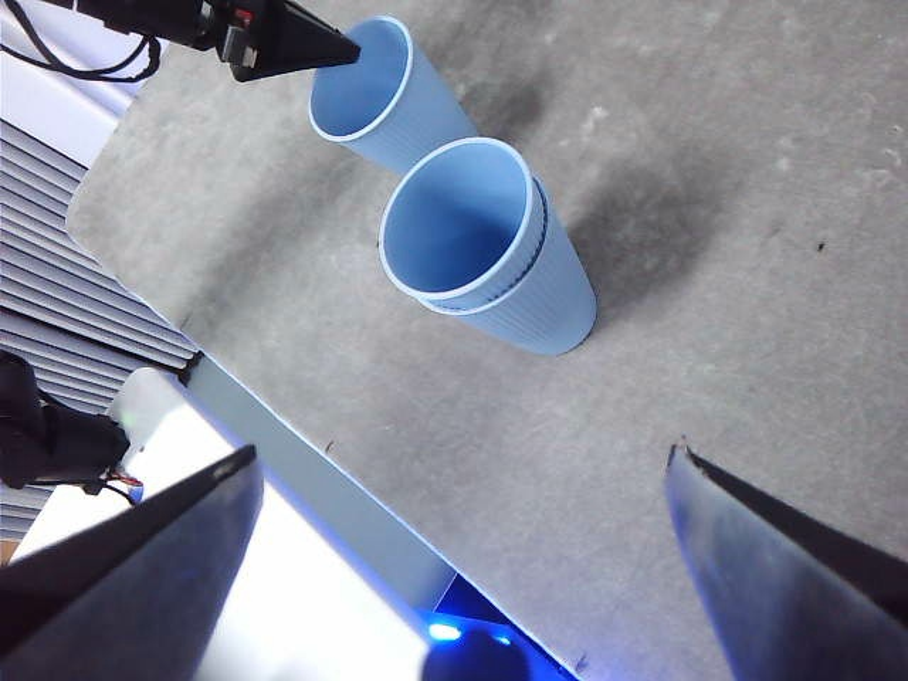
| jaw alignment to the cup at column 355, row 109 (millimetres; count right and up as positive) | [-73, +60] |
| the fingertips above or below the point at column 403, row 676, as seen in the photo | above |
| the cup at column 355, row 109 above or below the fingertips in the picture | above |
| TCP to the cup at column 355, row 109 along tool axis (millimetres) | 346 |
